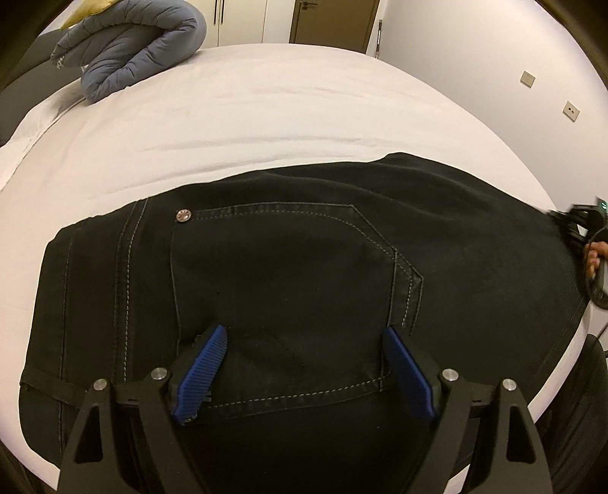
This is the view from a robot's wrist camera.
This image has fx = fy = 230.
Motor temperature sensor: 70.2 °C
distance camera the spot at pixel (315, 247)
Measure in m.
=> 0.142
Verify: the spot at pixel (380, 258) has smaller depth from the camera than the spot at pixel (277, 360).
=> No.
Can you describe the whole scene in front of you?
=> A dark pair of trousers with visible stitching is laid out on a white bed, with my two blue-padded gripper fingers in front of it. A rolled grey-blue quilt sits at the far left of the bed, and there are pale cupboard doors, a brown door and a white wall behind. At the right edge, a hand is holding a dark device near the end of the trousers.
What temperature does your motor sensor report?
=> 70.2 °C
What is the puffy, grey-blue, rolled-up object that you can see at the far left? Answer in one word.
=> Quilt
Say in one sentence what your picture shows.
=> It shows a black garment with pale stitching spread over a white bed in a room, seen past my gripper's fingers.
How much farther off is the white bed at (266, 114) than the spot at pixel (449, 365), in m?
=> 0.170
